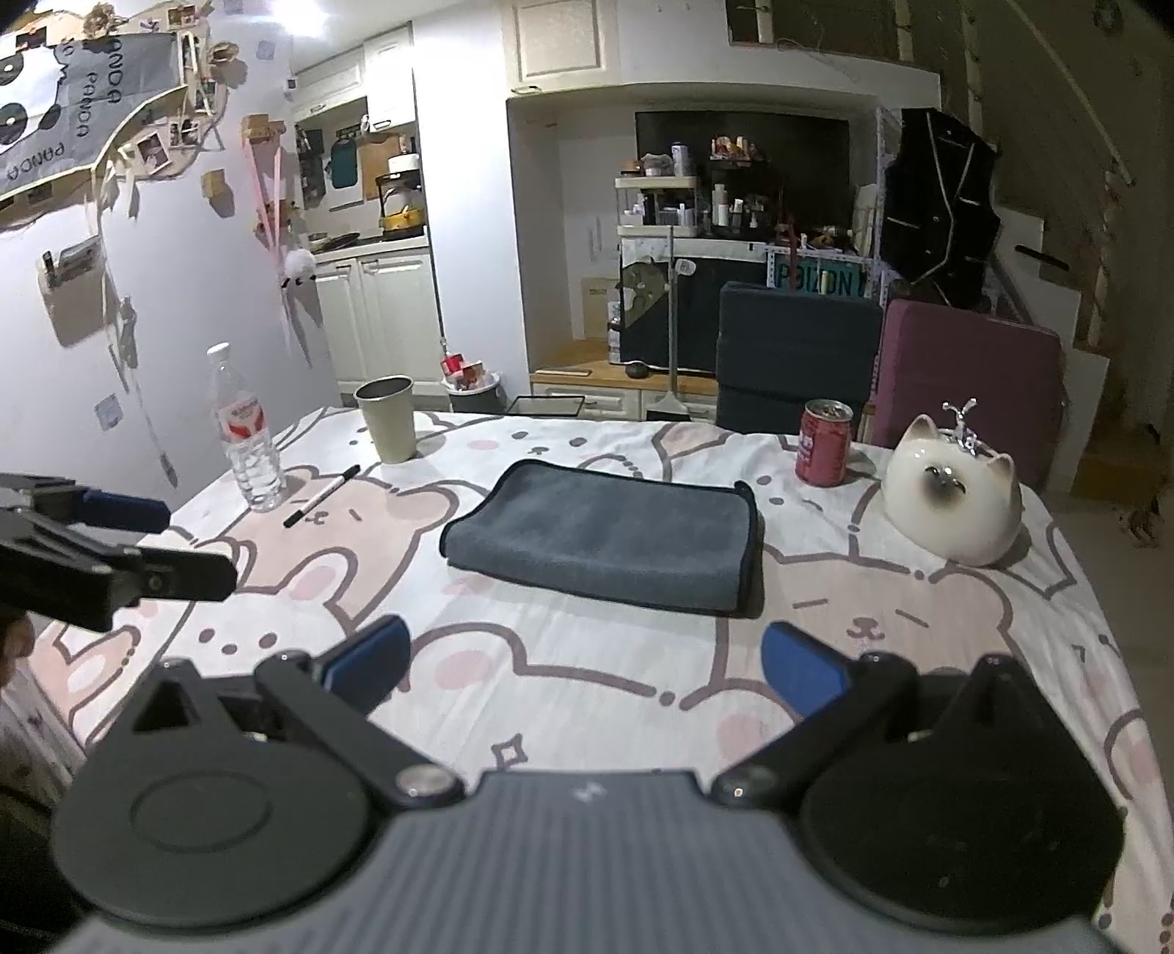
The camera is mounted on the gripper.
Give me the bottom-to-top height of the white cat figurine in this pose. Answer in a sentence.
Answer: I'd say 4.2 inches.
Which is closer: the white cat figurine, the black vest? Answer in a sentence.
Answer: The white cat figurine sits closer.
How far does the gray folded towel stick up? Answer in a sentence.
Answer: Its top is 1.2 inches up.
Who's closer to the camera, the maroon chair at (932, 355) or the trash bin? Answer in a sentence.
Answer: The maroon chair is closer to the camera.
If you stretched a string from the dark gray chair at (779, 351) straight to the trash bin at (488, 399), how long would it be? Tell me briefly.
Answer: 56.8 inches or so.
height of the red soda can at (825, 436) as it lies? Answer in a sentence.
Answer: Its top is 3.4 inches up.
